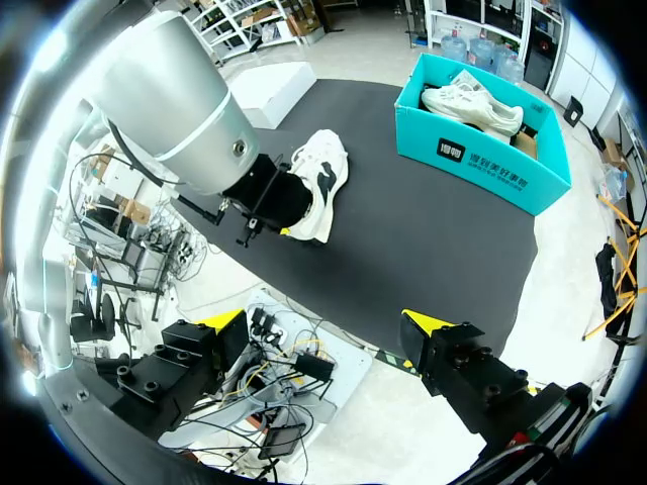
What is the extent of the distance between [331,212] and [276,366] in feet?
3.196

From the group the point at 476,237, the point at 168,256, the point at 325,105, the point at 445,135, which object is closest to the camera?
the point at 445,135

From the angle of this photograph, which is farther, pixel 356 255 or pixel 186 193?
pixel 186 193

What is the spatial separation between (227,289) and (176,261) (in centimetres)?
74.6

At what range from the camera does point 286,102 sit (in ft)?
1.991

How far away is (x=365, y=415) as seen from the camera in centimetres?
88.9

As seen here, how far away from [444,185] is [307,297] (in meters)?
0.394

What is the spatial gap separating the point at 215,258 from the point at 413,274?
1.541m

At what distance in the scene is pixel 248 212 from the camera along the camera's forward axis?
26.1 cm

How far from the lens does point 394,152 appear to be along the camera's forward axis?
18.84 inches

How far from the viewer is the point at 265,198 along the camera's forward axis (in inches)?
10.01

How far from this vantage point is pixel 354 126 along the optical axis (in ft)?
1.763

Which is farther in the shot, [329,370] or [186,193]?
[329,370]

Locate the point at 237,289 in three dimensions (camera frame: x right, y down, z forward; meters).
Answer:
(-0.619, 0.359, 1.391)

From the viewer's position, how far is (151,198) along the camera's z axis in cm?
225.6

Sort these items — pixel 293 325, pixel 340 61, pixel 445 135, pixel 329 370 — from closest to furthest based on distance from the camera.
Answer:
pixel 445 135 < pixel 329 370 < pixel 293 325 < pixel 340 61

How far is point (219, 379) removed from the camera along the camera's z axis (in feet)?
0.246

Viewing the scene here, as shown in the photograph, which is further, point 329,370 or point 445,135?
point 329,370

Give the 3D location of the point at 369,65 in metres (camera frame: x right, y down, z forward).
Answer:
(0.486, -1.893, 1.730)

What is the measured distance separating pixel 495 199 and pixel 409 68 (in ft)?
6.944

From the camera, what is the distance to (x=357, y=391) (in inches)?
37.40

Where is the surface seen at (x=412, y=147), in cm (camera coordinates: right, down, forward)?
(19.6, -20.4, 41.8)

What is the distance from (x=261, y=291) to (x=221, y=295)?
44.4 cm
